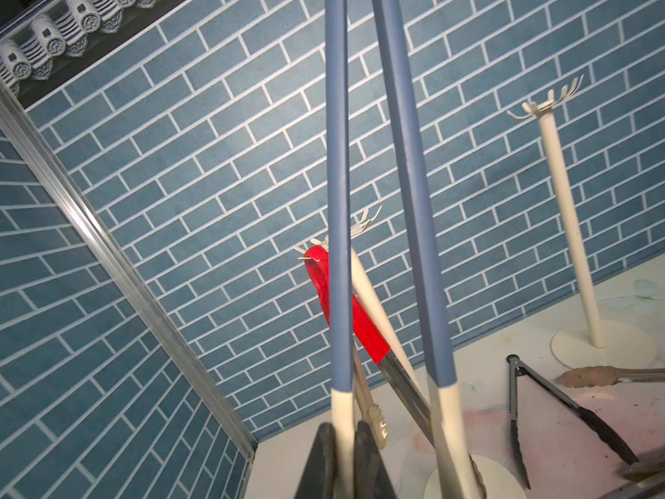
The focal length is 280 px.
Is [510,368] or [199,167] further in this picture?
[199,167]

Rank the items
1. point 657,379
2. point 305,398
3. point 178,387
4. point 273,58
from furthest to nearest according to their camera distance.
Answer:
point 305,398 > point 178,387 > point 273,58 > point 657,379

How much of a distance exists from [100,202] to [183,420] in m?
0.472

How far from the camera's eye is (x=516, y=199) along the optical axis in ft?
1.992

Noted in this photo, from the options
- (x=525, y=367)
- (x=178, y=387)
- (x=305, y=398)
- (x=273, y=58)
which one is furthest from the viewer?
(x=305, y=398)

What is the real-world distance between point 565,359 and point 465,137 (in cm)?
44.1

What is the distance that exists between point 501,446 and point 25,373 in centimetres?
72.0

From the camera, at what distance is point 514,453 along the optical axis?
14.86 inches

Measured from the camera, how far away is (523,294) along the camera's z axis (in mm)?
652

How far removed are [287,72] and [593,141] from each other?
648 millimetres

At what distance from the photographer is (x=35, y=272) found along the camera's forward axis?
49.3 cm

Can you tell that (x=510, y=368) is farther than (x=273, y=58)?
No

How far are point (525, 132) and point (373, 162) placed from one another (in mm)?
323

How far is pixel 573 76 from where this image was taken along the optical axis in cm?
55.8

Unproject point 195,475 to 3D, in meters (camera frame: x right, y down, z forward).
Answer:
(-0.284, 0.440, 0.564)

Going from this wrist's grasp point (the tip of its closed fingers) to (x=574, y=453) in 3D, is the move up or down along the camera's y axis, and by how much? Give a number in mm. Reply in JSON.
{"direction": "down", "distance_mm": 206}

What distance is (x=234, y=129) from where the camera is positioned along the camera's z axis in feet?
1.913

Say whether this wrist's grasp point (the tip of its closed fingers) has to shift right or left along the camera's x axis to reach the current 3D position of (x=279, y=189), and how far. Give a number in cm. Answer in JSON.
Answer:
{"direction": "left", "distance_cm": 11.5}

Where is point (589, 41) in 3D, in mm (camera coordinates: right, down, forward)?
(499, -376, 546)

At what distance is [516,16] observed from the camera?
537 mm

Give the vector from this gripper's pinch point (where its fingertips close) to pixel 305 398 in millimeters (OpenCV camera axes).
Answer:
(-74, 311, 624)

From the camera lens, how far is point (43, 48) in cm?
52.7

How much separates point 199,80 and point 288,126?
18.1cm

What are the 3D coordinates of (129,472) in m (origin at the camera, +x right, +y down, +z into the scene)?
(-0.341, 0.351, 0.462)

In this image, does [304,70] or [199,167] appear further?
[199,167]

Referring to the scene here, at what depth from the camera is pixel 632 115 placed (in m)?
0.572

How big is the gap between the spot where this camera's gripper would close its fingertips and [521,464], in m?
0.430
